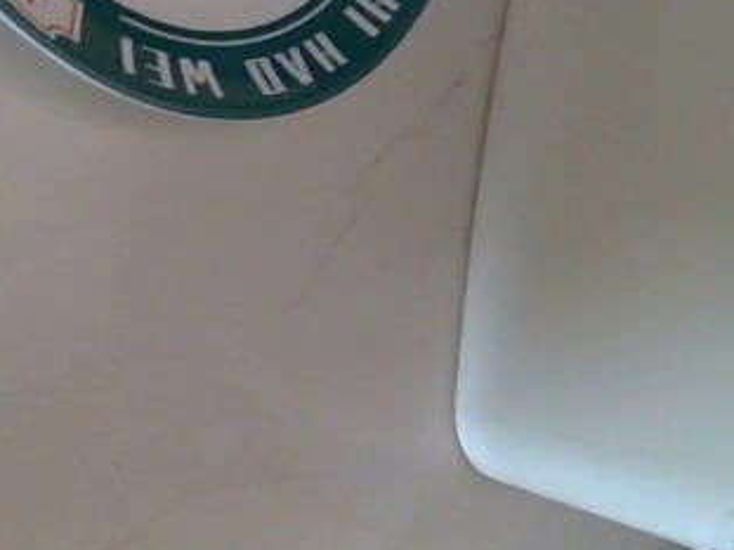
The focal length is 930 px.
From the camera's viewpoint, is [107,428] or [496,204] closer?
[107,428]

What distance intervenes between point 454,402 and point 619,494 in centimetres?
6.3

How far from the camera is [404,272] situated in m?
0.297

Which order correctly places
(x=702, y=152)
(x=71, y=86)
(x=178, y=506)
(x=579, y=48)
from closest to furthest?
(x=71, y=86)
(x=178, y=506)
(x=702, y=152)
(x=579, y=48)

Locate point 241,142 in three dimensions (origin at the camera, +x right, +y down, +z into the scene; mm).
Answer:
(-34, -35, 247)

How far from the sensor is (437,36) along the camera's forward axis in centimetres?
30.0

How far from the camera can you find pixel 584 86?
29.1 centimetres

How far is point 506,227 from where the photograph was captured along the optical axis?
0.306 m

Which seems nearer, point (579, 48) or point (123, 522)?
point (123, 522)

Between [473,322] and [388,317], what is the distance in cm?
3.5

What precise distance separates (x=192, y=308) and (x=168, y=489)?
48 mm

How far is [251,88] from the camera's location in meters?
0.230

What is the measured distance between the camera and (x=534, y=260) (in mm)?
296

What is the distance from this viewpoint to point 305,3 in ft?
0.828

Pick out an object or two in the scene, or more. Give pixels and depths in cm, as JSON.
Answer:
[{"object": "green-rimmed plate", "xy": [248, 62], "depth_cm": 23.4}]

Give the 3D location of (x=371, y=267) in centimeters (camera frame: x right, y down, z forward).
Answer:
(0.1, -0.2, 28.6)

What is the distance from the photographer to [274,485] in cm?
26.4

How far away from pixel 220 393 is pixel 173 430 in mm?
18
